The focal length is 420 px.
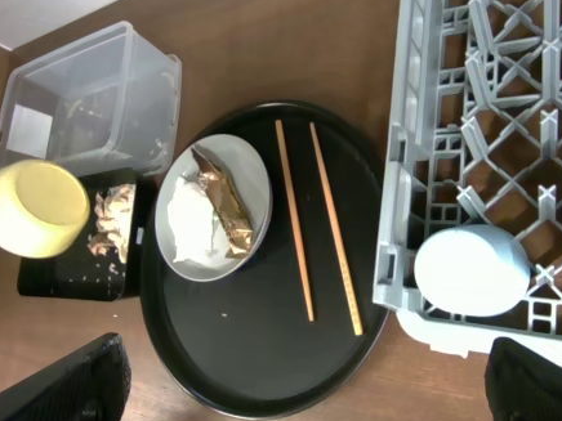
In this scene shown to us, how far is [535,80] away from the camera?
36.0 cm

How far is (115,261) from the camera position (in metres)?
0.636

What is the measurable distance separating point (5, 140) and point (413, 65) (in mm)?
669

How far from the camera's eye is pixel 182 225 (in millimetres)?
550

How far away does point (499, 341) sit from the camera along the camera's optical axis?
8.8 cm

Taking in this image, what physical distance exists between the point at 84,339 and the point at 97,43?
44.8 centimetres

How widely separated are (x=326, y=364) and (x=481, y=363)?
5.83 inches

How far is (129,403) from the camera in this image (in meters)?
0.569

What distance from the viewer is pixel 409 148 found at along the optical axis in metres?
0.344

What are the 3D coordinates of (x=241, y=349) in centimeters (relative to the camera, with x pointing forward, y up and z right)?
(48.4, -15.9, -4.4)

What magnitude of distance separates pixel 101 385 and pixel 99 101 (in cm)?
75.0

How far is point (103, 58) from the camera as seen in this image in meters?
0.670

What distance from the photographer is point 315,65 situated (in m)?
0.512

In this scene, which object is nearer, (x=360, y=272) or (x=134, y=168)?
(x=360, y=272)

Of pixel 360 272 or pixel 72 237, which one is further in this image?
pixel 72 237

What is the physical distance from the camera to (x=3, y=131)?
2.323 ft

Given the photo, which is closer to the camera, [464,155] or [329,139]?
[464,155]

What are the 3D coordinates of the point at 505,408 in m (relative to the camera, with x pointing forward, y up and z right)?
(0.085, -0.041, 0.047)

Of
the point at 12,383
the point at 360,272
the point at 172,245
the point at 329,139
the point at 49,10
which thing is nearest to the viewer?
the point at 360,272

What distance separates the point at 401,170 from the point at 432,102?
0.358 ft

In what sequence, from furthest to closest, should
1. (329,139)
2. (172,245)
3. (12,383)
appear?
(12,383), (172,245), (329,139)

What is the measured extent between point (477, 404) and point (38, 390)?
371 mm

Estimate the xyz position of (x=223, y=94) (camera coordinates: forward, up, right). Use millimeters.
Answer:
(589, 163, -79)
